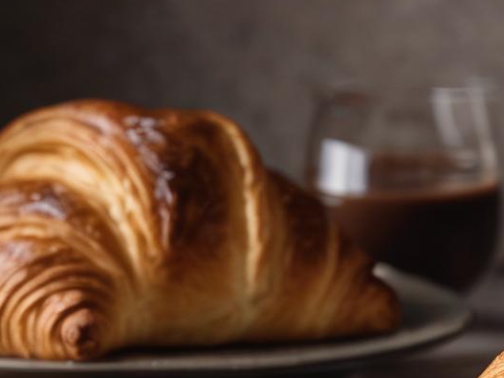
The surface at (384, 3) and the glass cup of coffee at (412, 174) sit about 8.4 inches from each other.
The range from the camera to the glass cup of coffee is 36.2 inches.
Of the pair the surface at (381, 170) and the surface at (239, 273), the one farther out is the surface at (381, 170).
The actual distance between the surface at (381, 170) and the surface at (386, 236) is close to 1.1 inches.
